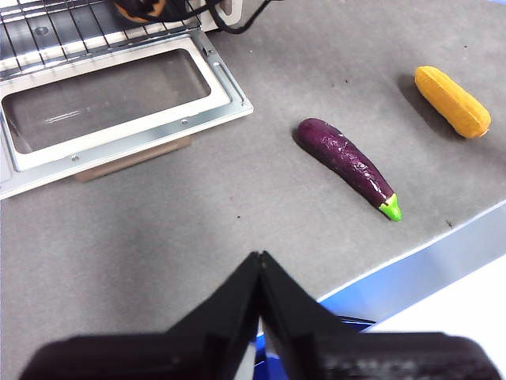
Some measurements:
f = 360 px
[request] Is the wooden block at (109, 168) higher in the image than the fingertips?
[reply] Yes.
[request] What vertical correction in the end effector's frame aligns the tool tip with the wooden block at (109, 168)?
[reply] Move 51 mm down.
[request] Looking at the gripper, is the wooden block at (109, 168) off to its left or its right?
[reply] My answer: left.
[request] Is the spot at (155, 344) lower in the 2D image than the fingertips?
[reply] Yes.
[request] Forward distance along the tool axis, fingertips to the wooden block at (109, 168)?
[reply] Still 296 mm.
